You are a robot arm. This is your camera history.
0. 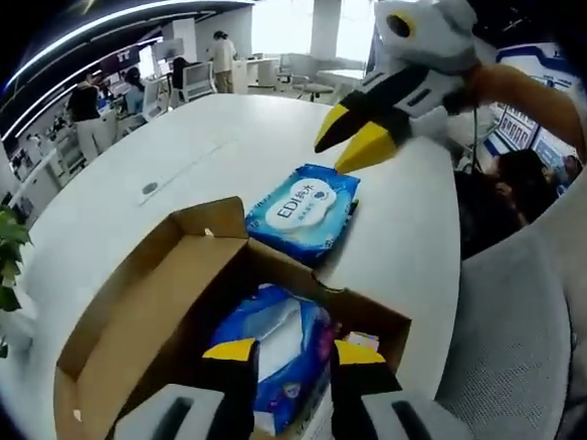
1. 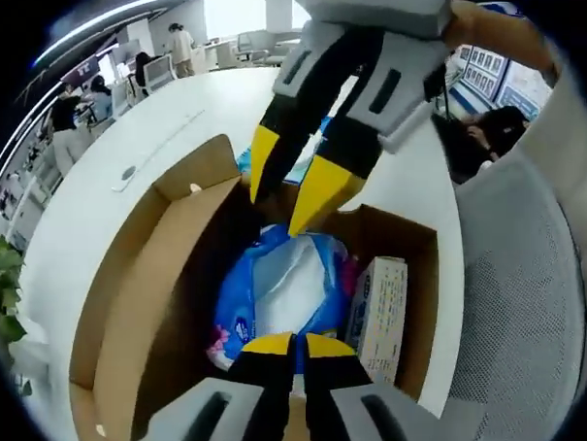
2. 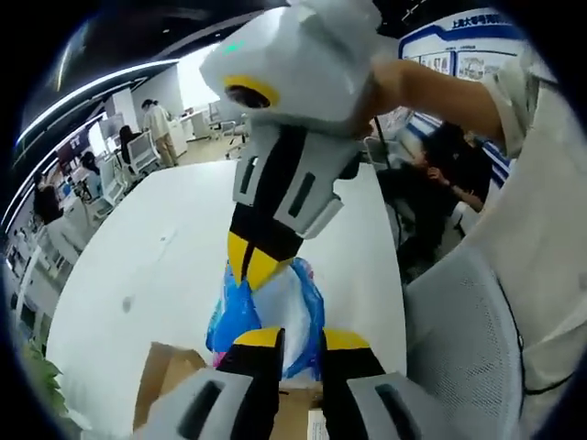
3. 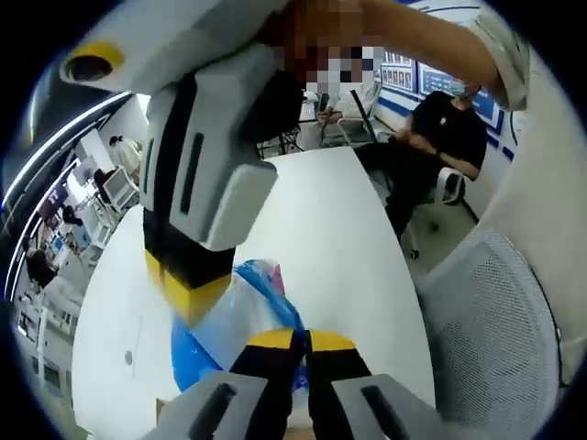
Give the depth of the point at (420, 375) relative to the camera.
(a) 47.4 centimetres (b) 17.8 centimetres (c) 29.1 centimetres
b
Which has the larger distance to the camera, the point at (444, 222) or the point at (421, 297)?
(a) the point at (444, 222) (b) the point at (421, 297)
a
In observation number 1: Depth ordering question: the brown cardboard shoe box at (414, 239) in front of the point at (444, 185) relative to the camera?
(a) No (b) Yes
b
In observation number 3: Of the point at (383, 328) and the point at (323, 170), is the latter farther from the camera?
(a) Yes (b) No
a
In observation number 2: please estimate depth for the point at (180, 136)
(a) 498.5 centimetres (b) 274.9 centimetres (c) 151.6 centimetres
b
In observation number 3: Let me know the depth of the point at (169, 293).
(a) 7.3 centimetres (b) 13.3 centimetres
a
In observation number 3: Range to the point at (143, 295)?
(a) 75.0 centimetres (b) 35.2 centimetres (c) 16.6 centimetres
b
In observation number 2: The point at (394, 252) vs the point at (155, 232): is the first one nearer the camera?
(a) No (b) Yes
b
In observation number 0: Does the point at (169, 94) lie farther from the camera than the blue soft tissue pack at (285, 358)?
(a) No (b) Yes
b
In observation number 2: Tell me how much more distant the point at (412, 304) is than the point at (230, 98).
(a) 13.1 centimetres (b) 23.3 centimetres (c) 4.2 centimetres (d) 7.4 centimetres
b
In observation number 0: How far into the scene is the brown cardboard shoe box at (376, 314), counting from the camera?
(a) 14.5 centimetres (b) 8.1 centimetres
a
